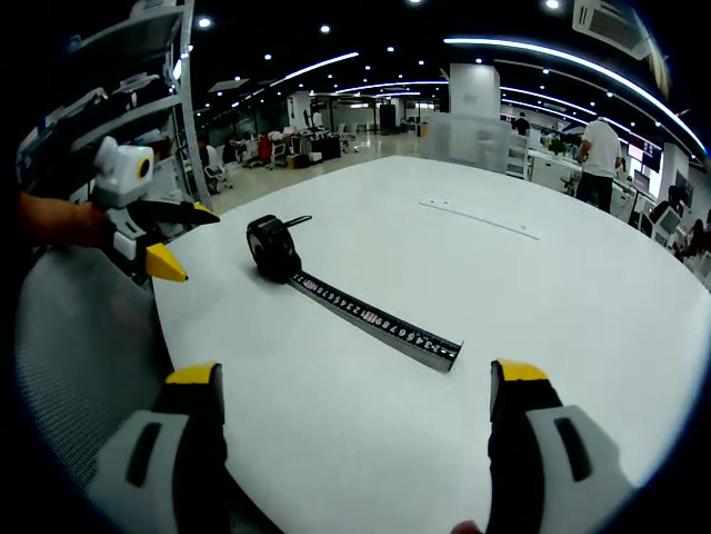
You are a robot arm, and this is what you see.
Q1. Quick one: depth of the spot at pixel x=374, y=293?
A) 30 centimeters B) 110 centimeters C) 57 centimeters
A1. A)

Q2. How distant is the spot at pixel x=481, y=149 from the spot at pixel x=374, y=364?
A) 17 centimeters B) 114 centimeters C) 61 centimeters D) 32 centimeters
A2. B)

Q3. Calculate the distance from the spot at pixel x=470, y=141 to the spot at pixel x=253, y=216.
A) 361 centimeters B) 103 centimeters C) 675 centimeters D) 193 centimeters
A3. B)

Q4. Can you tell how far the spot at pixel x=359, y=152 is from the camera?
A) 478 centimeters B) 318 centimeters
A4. A)

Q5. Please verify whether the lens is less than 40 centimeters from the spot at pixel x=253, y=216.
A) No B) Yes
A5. A)

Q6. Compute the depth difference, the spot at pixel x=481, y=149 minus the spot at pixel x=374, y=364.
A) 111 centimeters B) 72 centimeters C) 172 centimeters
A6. B)

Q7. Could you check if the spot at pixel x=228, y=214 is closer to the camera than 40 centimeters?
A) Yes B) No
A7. B)

